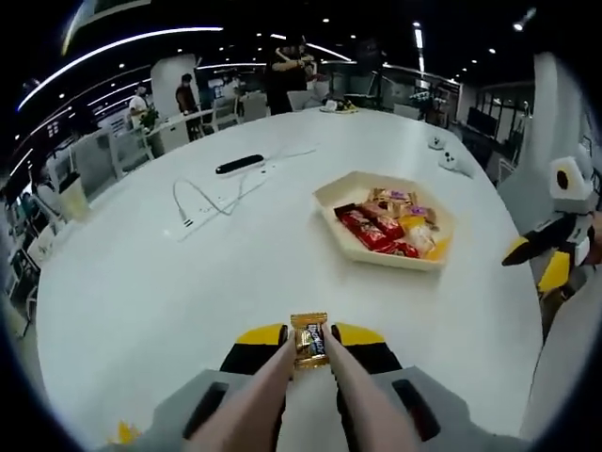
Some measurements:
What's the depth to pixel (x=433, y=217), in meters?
0.260 meters
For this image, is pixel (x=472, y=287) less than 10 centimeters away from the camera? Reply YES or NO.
NO
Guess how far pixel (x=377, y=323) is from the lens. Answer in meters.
0.165 meters
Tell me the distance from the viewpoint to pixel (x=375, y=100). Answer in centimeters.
164.6 centimeters
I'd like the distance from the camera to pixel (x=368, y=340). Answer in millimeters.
77 millimeters
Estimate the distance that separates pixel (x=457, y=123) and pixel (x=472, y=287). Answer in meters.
3.562 meters
